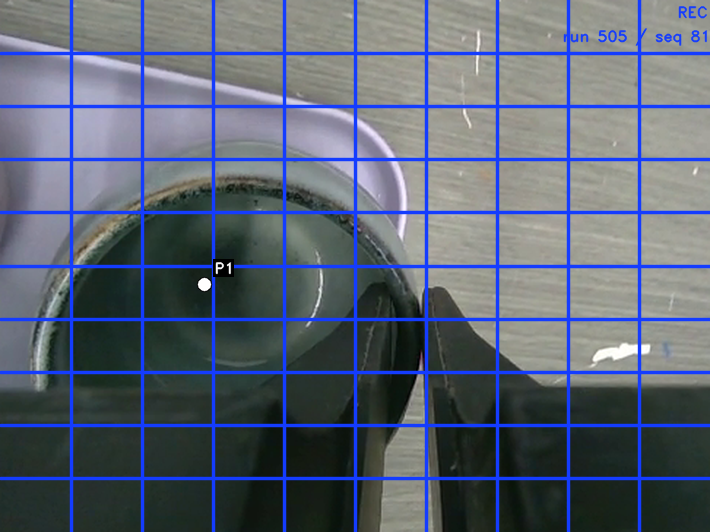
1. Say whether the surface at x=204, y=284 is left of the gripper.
yep
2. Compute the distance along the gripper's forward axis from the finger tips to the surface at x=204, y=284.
1.4 cm
